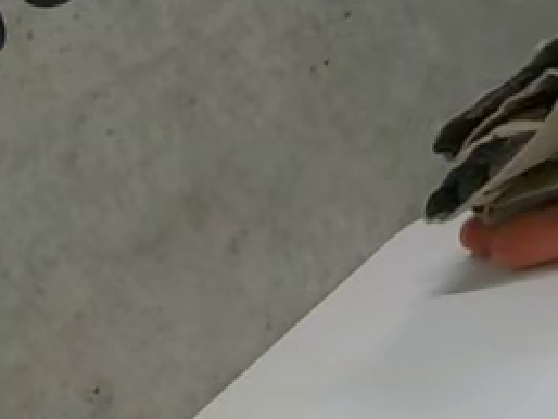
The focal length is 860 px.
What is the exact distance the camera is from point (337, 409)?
2.068 feet

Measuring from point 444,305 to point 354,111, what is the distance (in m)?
0.34

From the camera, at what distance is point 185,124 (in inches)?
33.17

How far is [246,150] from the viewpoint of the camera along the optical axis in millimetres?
883

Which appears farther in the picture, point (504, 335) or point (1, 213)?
point (1, 213)

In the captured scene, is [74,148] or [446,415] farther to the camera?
[74,148]

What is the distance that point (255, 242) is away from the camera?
2.850 ft

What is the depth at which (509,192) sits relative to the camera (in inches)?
26.12

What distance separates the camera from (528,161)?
611mm

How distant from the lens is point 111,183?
78.4cm

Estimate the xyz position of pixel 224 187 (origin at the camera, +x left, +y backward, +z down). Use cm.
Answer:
(5.4, -85.8, -2.1)

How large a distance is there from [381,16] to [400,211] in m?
0.24

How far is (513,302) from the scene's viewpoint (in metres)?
0.63

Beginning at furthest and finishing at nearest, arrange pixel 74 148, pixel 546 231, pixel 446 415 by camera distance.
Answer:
pixel 74 148 > pixel 546 231 > pixel 446 415

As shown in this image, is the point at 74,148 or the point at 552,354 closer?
the point at 552,354

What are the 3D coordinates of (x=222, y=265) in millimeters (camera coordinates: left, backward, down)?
(55, -840, 56)

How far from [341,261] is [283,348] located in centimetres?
14.5

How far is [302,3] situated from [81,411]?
19.97 inches

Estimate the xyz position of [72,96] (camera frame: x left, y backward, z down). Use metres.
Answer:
(0.184, -0.776, -0.100)

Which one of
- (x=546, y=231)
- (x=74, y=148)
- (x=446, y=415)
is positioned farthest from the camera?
(x=74, y=148)

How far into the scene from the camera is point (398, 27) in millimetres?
1053

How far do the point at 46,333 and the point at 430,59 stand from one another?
0.60 meters
